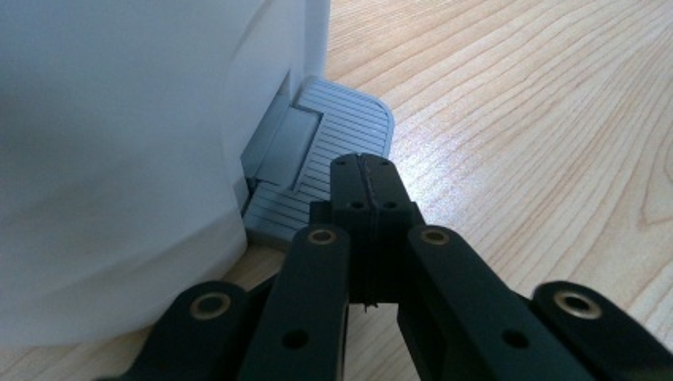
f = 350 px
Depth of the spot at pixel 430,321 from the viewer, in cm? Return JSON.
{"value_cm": 6.5}

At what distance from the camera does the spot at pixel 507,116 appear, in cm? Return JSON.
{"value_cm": 15.6}

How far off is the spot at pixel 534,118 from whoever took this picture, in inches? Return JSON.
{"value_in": 6.2}

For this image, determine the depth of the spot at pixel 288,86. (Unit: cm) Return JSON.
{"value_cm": 12.1}

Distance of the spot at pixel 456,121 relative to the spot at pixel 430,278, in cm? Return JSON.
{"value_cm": 10.8}

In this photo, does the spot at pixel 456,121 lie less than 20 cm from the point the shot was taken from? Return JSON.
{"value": true}

